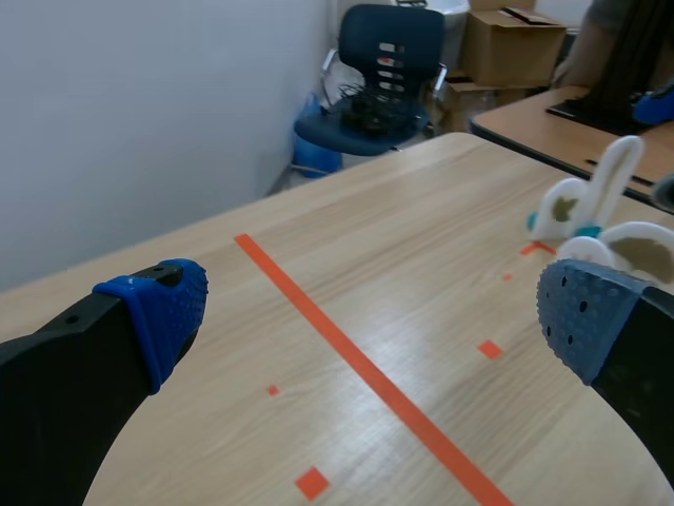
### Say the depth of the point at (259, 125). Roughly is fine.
167 cm

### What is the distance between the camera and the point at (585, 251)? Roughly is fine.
42 cm

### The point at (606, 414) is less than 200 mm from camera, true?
No

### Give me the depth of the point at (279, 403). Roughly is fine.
37 cm

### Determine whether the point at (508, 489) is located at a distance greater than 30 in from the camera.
No

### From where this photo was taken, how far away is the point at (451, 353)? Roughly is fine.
41 cm

